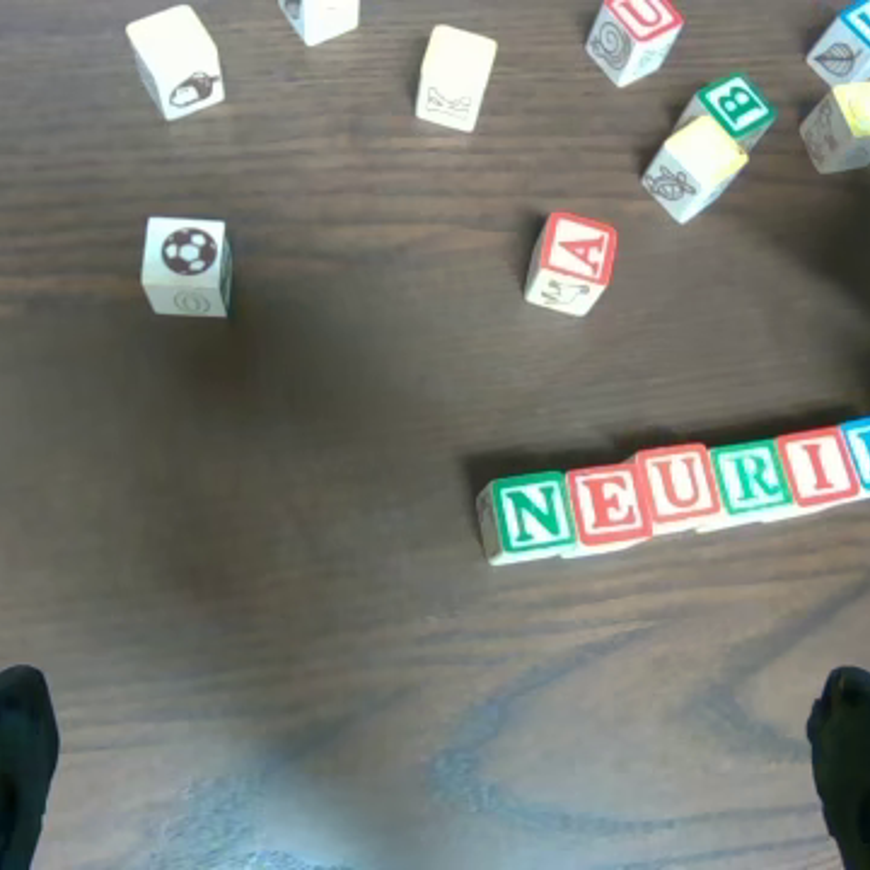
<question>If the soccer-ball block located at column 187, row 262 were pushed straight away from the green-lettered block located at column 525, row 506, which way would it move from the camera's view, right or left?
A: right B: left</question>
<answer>B</answer>
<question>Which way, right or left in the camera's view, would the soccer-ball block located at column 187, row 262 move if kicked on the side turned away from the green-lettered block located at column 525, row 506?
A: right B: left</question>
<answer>A</answer>
